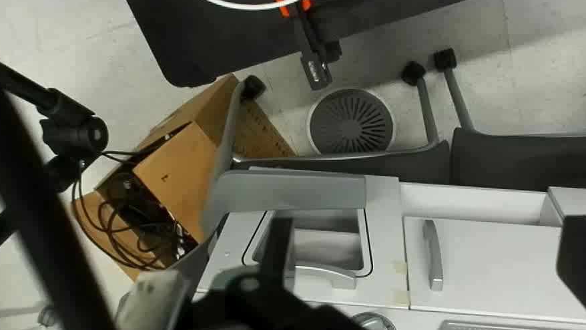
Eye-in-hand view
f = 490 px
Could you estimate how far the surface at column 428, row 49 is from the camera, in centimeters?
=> 123.6
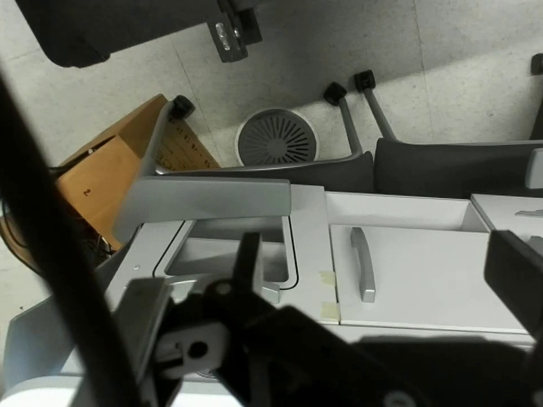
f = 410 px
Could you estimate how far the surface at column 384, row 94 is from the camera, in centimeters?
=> 114.0
